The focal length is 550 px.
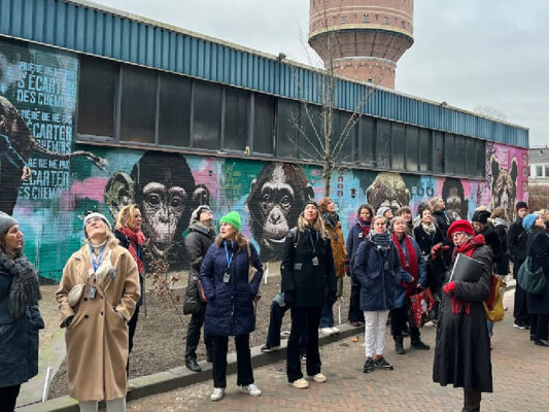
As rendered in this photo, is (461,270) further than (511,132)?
No

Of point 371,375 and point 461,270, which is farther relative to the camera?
point 371,375

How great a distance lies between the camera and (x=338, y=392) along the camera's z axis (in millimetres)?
5817

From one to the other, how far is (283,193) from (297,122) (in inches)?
88.7

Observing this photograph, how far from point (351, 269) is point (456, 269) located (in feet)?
8.71

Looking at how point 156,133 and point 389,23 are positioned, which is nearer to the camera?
point 156,133

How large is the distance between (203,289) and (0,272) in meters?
2.07

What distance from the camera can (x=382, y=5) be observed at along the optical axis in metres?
39.1

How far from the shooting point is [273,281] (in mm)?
13268

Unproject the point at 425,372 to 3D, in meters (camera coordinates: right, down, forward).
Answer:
(1.80, 1.98, 6.49)

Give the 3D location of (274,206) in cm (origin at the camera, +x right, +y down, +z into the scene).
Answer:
(1, 1, 1579)

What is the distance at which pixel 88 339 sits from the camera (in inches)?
168

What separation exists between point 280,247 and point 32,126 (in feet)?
25.2

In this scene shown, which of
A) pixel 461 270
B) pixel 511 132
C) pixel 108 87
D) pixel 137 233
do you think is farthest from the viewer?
pixel 511 132

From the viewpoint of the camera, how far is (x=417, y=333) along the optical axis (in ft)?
24.8

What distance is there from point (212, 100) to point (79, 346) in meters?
10.7

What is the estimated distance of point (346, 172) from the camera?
60.2ft

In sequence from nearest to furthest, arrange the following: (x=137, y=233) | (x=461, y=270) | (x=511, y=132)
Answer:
(x=461, y=270)
(x=137, y=233)
(x=511, y=132)

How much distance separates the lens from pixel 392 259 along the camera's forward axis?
21.8ft

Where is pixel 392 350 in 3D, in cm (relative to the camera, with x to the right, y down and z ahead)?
(162, 198, 749)

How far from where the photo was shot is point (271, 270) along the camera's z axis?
50.5 feet

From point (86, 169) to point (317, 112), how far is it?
8097 mm

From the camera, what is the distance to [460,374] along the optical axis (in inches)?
183
